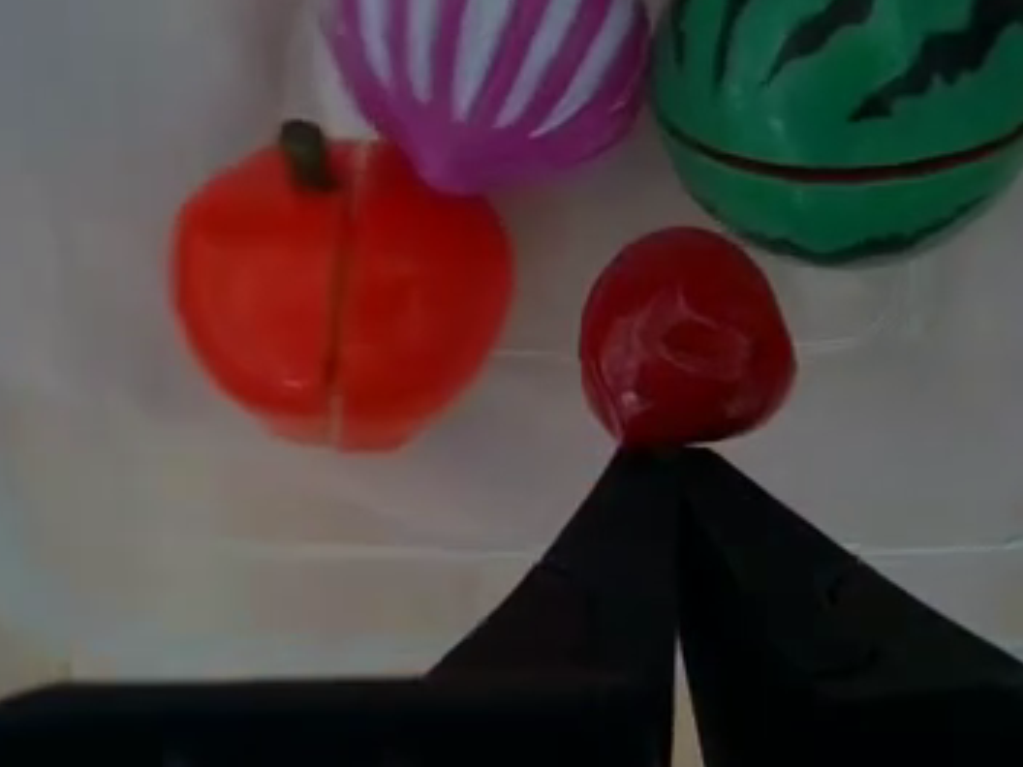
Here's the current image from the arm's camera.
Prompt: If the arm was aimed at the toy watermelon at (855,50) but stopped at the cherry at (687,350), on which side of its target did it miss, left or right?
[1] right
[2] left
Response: 2

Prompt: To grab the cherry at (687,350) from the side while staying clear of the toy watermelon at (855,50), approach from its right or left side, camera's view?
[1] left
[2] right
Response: 1

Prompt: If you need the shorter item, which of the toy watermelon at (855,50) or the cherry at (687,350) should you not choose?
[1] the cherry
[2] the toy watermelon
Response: 2

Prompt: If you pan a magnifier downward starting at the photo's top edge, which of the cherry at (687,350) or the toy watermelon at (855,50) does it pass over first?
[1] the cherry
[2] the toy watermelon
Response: 2

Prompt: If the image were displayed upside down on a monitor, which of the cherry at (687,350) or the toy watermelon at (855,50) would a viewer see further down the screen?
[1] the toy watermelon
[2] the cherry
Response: 1

